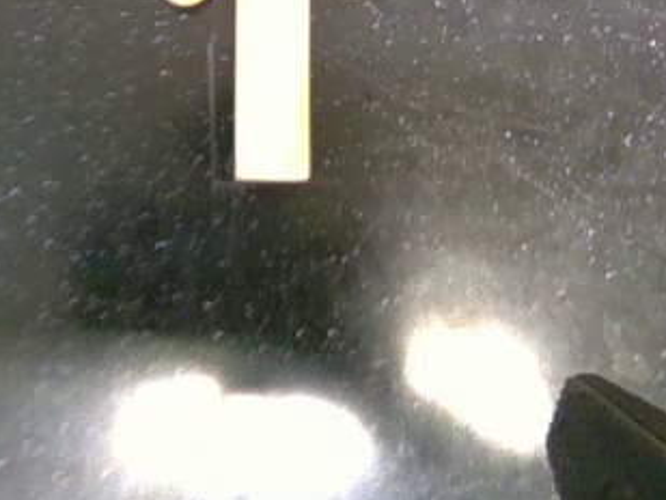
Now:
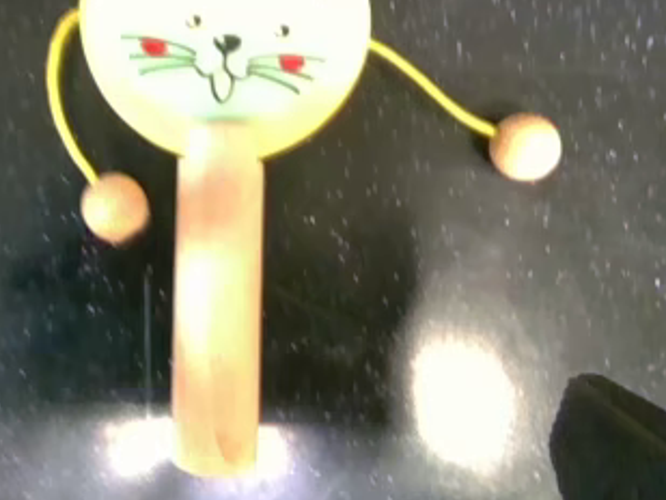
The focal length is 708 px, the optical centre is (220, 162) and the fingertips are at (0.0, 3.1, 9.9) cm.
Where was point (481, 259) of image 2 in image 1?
[497, 25]
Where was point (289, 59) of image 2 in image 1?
out of view
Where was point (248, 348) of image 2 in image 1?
[302, 79]
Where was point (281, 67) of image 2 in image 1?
out of view
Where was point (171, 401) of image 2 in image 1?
[233, 139]
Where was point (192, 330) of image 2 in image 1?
[252, 62]
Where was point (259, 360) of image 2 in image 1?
[309, 98]
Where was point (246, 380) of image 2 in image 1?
[298, 104]
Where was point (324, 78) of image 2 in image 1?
out of view
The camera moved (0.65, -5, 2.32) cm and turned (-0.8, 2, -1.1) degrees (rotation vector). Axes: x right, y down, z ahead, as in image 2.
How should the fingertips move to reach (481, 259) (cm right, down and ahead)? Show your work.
Match in image 1: (497, 25)
Lens distortion: small
Without the rotation = (497, 25) rotated by (0.8, -2, 1.1) degrees = (472, 22)
Shift in y = 22 - 259 = -237 px
Pixels from centre = 22 - 162 = -140 px
Depth = (focal length × move down - pixels from centre × move ahead) / shift = (708 × (-5) - (-140) × 2.32) / (-237) = (-3540 - (-324.8)) / (-237) = -3215.2 / (-237) = 13.6 cm
Right of the camera = (x - centre x) × depth / focal length = (481 - 220) × 13.6 / 708 = 5.0 cm
Down from the camera = (y - centre y) × depth / focal length = (259 - 162) × 13.6 / 708 = 1.9 cm
From the fingertips = (right, down, depth) - fingertips = (5.0, 1.9, 13.6) - (0.0, 3.1, 9.9) = (5.0, -1.2, 3.7) cm
If I closed now, would that point be between the fingertips? no
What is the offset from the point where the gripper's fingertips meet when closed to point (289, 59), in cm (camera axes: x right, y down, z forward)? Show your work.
Match in image 1: out of view, so can't triangulate
Depth by eye ≈ 12.2 cm
Right of the camera = (x - centre x) × depth / focal length = (289 - 220) × 12.2 / 708 = 1.2 cm
Down from the camera = (y - centre y) × depth / focal length = (59 - 162) × 12.2 / 708 = -1.8 cm
From the fingertips = (right, down, depth) - fingertips = (1.2, -1.8, 12.2) - (0.0, 3.1, 9.9) = (1.2, -4.9, 2.3) cm
If I closed now, would that point be between the fingertips? no
